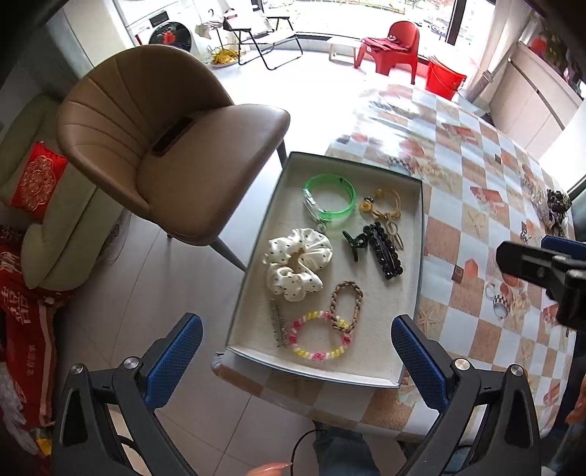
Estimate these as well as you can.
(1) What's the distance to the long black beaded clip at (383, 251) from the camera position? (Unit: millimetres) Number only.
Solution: 287
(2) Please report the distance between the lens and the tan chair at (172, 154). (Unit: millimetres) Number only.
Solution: 566
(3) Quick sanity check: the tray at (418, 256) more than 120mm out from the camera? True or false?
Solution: true
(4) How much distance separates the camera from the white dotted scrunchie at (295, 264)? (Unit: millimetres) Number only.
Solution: 283
